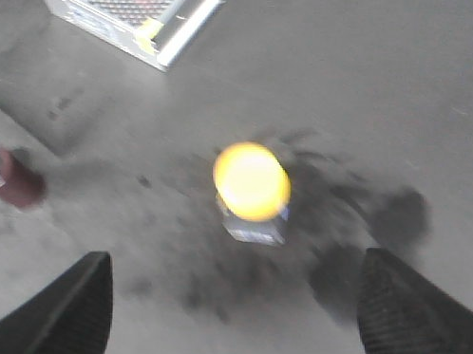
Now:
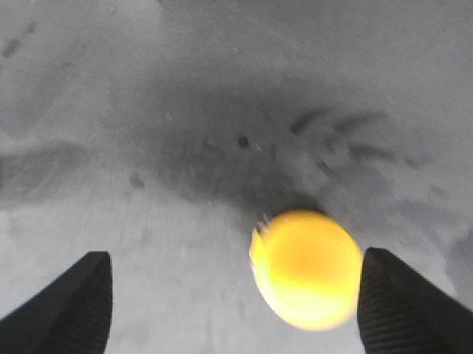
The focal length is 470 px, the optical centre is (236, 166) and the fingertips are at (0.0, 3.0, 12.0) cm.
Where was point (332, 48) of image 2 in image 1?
[278, 94]
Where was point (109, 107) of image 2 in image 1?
[127, 136]
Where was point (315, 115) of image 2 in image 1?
[267, 133]
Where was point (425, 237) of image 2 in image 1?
[350, 207]
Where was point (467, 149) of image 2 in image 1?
[375, 150]
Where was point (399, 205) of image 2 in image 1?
[330, 187]
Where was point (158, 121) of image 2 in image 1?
[160, 142]
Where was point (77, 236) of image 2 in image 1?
[101, 222]
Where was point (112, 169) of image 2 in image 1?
[128, 175]
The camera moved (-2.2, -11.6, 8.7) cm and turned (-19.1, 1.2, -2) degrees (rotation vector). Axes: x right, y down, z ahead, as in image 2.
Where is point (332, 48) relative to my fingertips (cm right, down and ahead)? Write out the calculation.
In image 1: (278, 94)
Lens distortion: small
With the camera's turn undone = (278, 94) rotated by (19.1, -1.2, 2) degrees = (278, -80)
Parallax in y = -80 - 48 = -128 px
Pixels from centre = -80 - 166 = -246 px
Depth = (focal length * move down - pixels from centre * move ahead) / parallax = (470 * (-11.6) - (-246) * 8.7) / (-128) = (-5452 - (-2140.2)) / (-128) = -3311.8 / (-128) = 25.9 cm
Right of the camera = (x - centre x) * depth / focal length = (332 - 236) * 25.9 / 470 = 5.3 cm
Down from the camera = (y - centre y) * depth / focal length = (48 - 166) * 25.9 / 470 = -6.5 cm
Offset = (right, down, depth) - fingertips = (5.3, -6.5, 25.9) - (0.0, 3.0, 12.0) = (5.3, -9.5, 13.9) cm
Between the fingers? no
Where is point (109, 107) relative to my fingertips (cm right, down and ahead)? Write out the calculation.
In image 1: (127, 136)
Lens distortion: small
With the camera's turn undone = (127, 136) rotated by (19.1, -1.2, 2) degrees = (111, -36)
Parallax in y = -36 - 107 = -143 px
Pixels from centre = -36 - 166 = -202 px
Depth = (focal length * move down - pixels from centre * move ahead) / parallax = (470 * (-11.6) - (-202) * 8.7) / (-143) = (-5452 - (-1757.4)) / (-143) = -3694.6 / (-143) = 25.8 cm
Right of the camera = (x - centre x) * depth / focal length = (109 - 236) * 25.8 / 470 = -7.0 cm
Down from the camera = (y - centre y) * depth / focal length = (107 - 166) * 25.8 / 470 = -3.2 cm
Offset = (right, down, depth) - fingertips = (-7.0, -3.2, 25.8) - (0.0, 3.0, 12.0) = (-7.0, -6.2, 13.8) cm
Between the fingers? no
